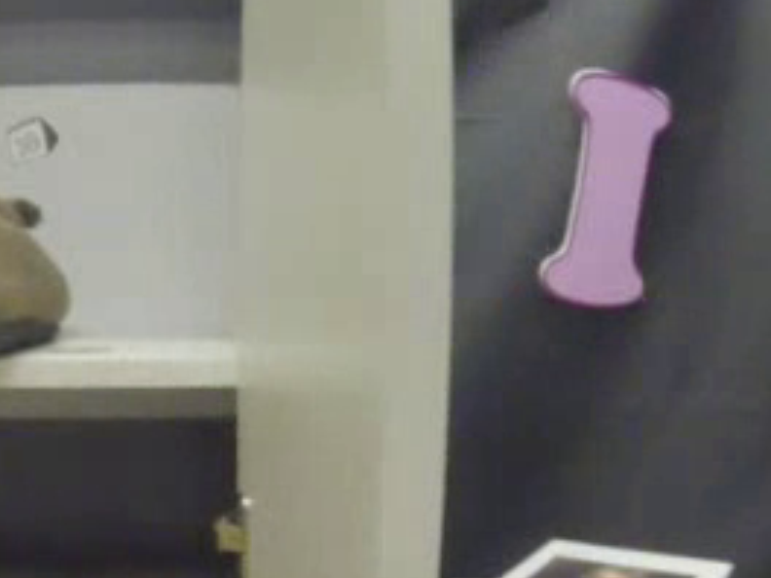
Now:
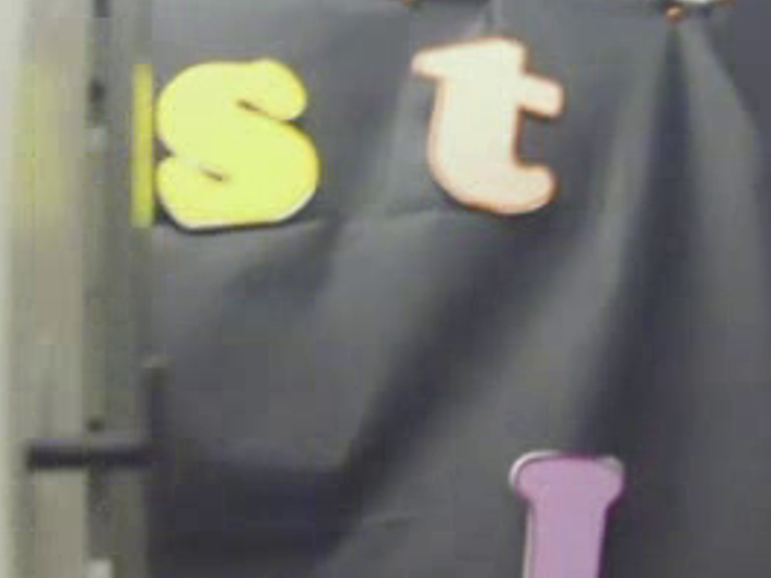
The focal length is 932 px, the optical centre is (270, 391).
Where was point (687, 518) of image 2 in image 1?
[724, 164]
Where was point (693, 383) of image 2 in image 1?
[738, 46]
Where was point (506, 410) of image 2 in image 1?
[567, 39]
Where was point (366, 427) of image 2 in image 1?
hidden
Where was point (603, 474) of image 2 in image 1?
[652, 103]
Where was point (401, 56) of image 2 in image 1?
out of view
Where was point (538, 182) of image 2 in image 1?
out of view
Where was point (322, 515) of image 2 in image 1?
hidden
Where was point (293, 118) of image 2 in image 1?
out of view
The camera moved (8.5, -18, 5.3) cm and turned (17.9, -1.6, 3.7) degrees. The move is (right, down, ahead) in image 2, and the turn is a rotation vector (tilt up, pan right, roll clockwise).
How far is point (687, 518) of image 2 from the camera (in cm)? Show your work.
Same point in image 1: (724, 164)
Lens distortion: too large to triangulate
Depth by eye: about 93.1 cm
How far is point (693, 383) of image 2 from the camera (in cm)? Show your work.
Same point in image 1: (738, 46)
Lens distortion: too large to triangulate
Depth by eye: about 95.9 cm
